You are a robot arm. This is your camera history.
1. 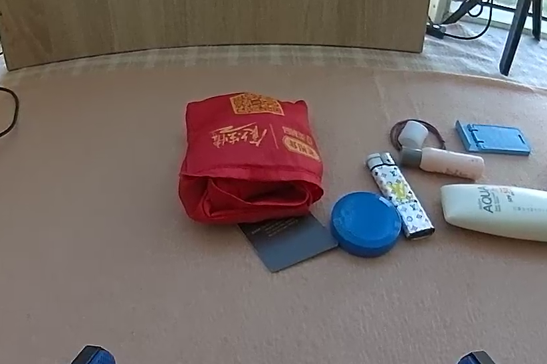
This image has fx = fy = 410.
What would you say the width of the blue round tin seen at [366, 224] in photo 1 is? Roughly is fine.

5 centimeters

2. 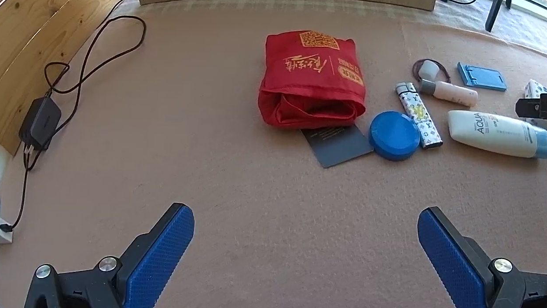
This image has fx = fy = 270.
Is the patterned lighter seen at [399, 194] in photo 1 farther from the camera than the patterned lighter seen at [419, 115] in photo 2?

yes

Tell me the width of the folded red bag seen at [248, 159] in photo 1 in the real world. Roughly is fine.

10 centimeters

